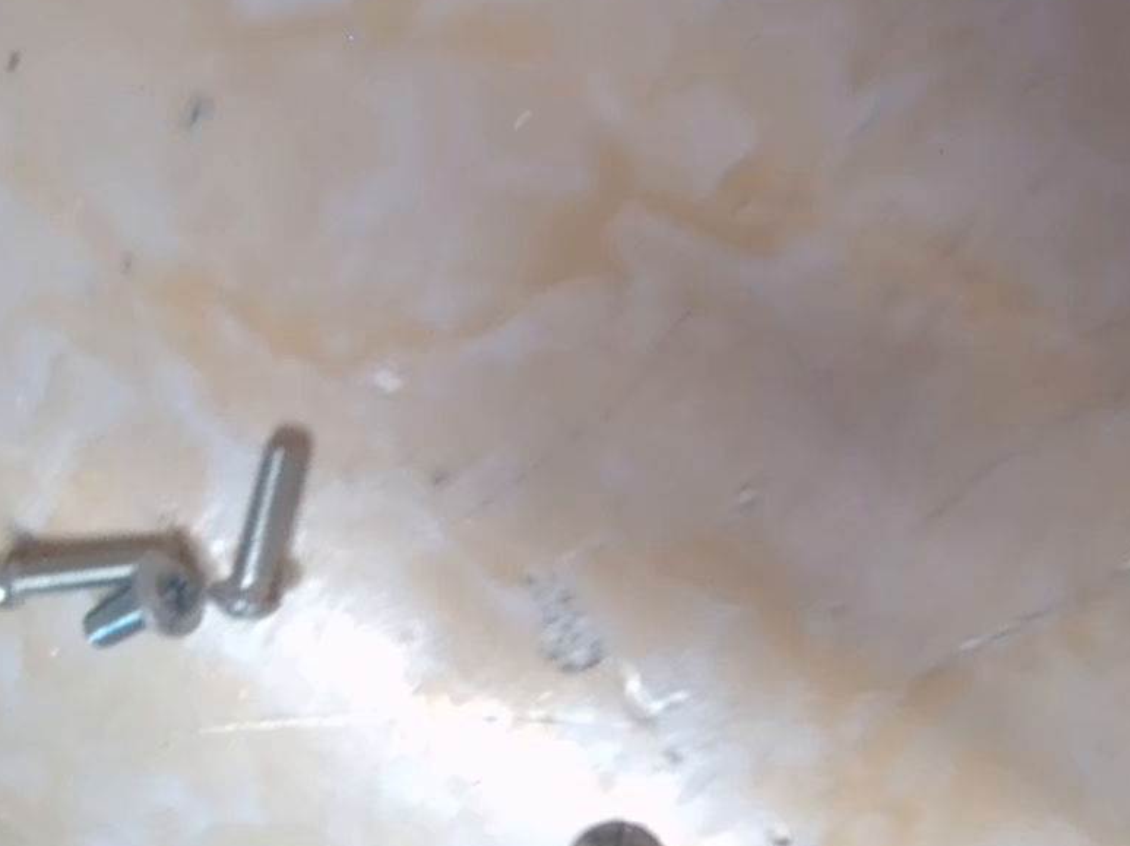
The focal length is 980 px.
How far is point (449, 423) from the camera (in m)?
0.141
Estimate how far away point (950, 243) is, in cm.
14.0
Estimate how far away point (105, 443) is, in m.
0.140
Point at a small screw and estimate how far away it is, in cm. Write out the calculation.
Location: (165, 595)
Opposite edges: (121, 640), (195, 566)
Span in the image = √((195 − 121)² + (640 − 566)²) = 105 px
Physical span ≈ 1.5 cm
Depth = focal length × physical span / span in the image = 980 × 1.5 / 105 = 14.0 cm
